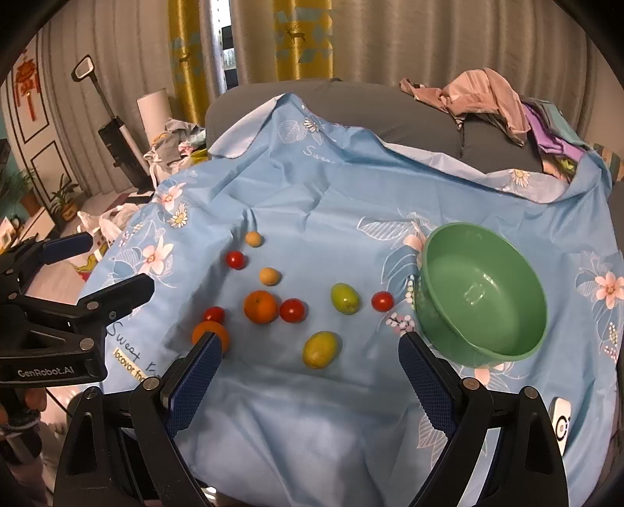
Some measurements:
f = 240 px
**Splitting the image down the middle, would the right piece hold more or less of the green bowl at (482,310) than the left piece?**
More.

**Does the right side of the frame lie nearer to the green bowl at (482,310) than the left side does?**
Yes.

